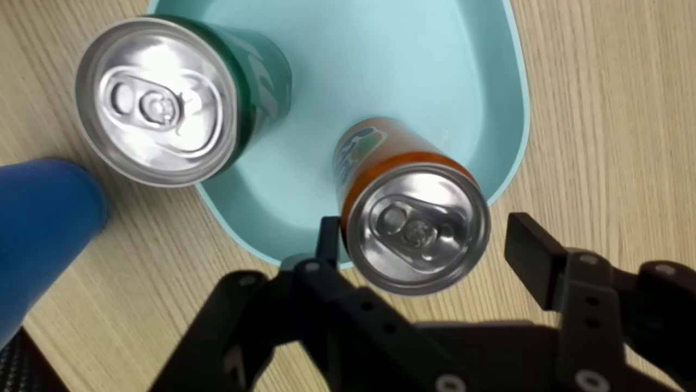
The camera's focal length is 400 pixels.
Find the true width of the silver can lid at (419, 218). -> approx. 5.2 cm
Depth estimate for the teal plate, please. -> approx. 23.1 cm
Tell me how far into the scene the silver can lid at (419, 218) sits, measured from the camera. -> approx. 14.6 cm
